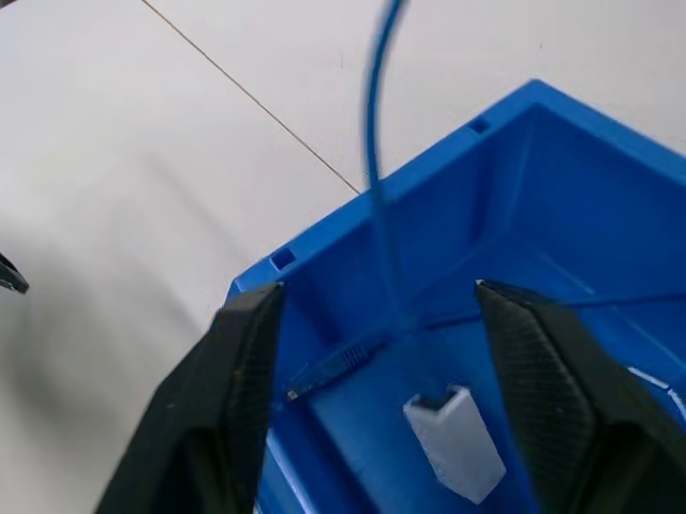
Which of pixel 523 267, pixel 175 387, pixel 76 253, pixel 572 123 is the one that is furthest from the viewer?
pixel 76 253

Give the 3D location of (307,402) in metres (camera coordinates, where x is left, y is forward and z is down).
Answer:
(0.015, 0.198, 0.067)

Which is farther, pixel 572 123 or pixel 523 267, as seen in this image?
pixel 523 267

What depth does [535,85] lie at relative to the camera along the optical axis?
168 millimetres

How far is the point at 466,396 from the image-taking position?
150 millimetres

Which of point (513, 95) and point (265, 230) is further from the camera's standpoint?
point (265, 230)

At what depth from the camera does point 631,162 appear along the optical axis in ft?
0.48

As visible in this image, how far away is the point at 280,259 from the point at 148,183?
0.667 feet

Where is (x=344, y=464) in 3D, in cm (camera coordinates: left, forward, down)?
(-0.3, 18.3, 8.9)

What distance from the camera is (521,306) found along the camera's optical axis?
0.257 feet

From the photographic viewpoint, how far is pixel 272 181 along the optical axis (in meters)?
0.28

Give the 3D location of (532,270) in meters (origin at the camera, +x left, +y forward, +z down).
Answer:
(-0.098, 0.212, 0.005)

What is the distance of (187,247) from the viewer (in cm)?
26.6

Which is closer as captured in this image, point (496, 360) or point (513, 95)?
point (496, 360)

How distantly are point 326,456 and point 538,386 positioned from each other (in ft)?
0.44

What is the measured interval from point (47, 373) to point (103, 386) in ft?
0.13

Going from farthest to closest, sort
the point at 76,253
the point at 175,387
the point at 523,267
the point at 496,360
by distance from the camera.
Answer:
the point at 76,253 → the point at 523,267 → the point at 496,360 → the point at 175,387

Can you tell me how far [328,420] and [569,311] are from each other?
0.14 metres

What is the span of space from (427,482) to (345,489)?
0.111ft

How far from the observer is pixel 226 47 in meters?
0.38

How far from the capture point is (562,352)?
0.217ft

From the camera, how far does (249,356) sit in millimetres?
69

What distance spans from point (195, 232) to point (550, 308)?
0.24 m
